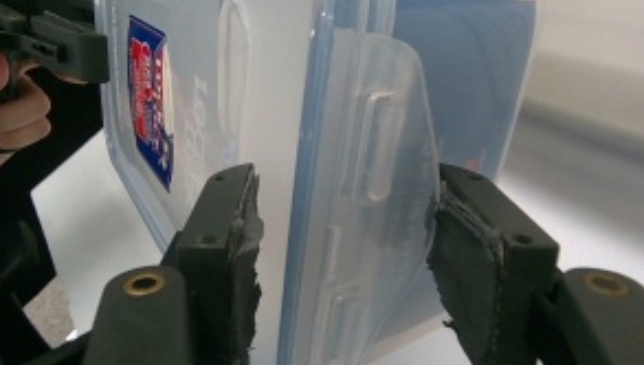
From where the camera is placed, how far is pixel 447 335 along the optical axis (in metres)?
0.228

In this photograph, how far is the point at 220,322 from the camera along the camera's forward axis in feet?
0.239

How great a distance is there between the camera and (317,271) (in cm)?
9.9

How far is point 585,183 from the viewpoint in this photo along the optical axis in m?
0.241

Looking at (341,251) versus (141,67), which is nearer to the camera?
(341,251)

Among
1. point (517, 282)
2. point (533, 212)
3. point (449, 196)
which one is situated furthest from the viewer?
point (533, 212)

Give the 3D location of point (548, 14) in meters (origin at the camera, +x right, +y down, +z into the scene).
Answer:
(0.142, -0.106, 0.303)

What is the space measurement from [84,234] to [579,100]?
38.2 cm

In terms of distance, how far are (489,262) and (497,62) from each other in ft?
0.222

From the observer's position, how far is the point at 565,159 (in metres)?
0.253

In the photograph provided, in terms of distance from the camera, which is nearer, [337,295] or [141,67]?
[337,295]

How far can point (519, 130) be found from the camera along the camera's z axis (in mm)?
276

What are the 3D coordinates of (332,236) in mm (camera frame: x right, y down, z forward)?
(2, 11, 97)

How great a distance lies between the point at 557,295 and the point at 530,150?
210 millimetres

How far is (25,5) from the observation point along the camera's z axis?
258 millimetres

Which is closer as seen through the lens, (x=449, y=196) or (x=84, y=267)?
(x=449, y=196)

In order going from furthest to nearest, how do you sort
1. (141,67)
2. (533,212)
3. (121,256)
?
1. (121,256)
2. (533,212)
3. (141,67)

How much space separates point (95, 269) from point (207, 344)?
0.340 meters

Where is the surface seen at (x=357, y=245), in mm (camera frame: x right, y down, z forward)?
(7, 13, 103)

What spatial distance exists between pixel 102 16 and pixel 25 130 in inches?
4.57

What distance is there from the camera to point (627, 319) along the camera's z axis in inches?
2.51

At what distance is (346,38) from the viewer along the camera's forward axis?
0.082 metres

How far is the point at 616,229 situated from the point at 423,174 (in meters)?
0.162
